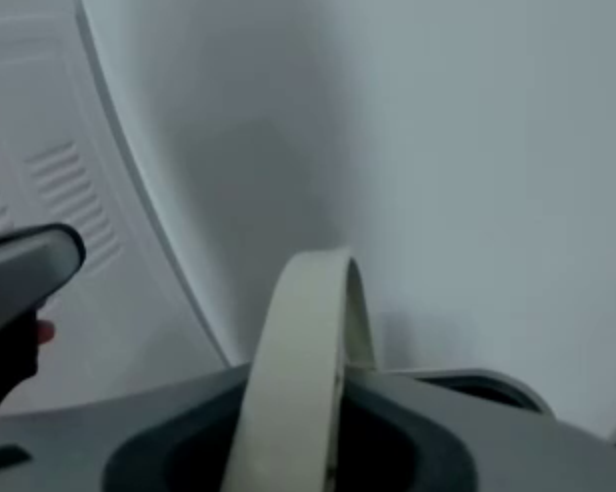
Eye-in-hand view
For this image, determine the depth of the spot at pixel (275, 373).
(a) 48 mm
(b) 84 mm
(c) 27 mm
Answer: (b) 84 mm
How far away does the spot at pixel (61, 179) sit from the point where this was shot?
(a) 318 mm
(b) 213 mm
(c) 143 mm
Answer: (b) 213 mm
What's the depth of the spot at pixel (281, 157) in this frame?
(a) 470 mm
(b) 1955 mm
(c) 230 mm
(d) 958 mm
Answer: (c) 230 mm
